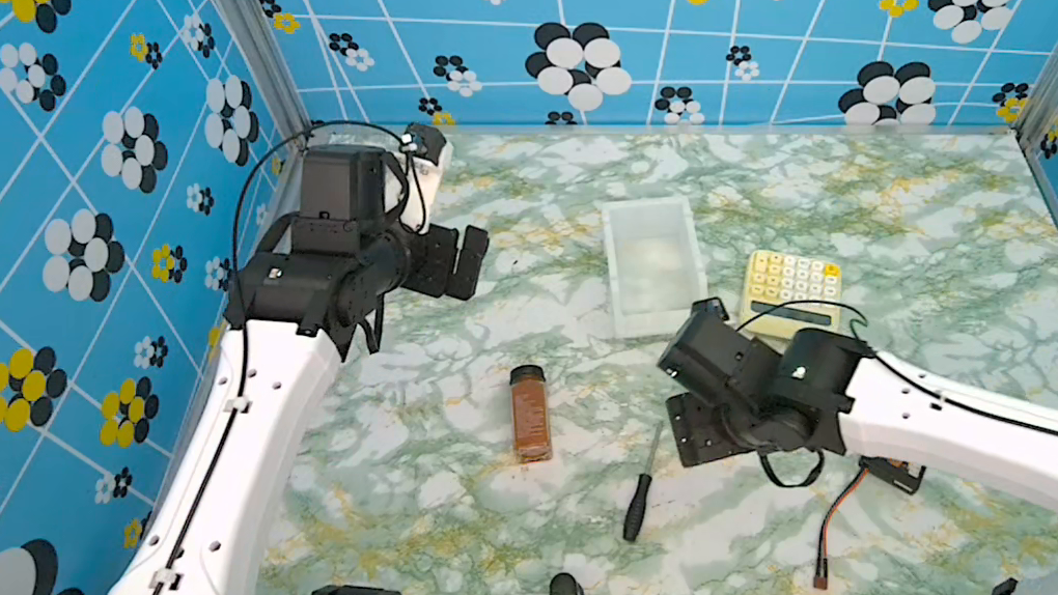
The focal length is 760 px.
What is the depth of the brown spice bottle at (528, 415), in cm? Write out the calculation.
Edge pixels: (528, 364), (528, 466)
True size: about 11.7 cm
Apparent size = 466 - 364 = 102 px
Depth = focal length * true size / apparent size = 760 * 11.7 / 102 = 87.2 cm
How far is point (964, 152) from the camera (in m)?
1.20
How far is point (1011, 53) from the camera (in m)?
1.14
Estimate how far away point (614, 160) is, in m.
1.20
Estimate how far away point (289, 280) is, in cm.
51.4
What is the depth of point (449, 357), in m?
0.98
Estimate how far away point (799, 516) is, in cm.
84.7
